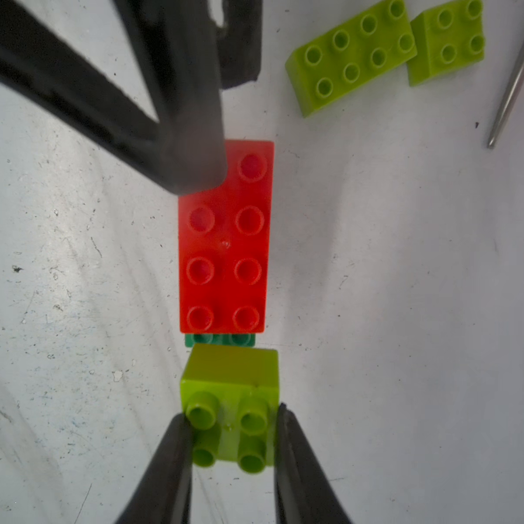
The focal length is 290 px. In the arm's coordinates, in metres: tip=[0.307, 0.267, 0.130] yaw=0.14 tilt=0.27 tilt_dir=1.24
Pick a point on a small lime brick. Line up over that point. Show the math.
Small lime brick: pixel (230, 374)
Where the gripper would land: (234, 429)
Error right in the image ≈ -0.001 m
Error up in the image ≈ 0.017 m
Image right, in the arm's axes = (cos(yaw), sin(yaw)) = (cos(0.14), sin(0.14)) = (0.990, 0.140)
Image up, in the arm's axes = (-sin(yaw), cos(yaw)) = (-0.140, 0.990)
Move = error right · image right + error up · image up = -0.001 · (0.990, 0.140) + 0.017 · (-0.140, 0.990) = (-0.003, 0.017) m
Goal = tip + move = (0.307, 0.267) + (-0.003, 0.017) = (0.304, 0.284) m
Distance to move = √((-0.003)² + 0.017²) = 0.017 m
Lined up before the move (within 0.02 m)? 0.017 < 0.02, so yes
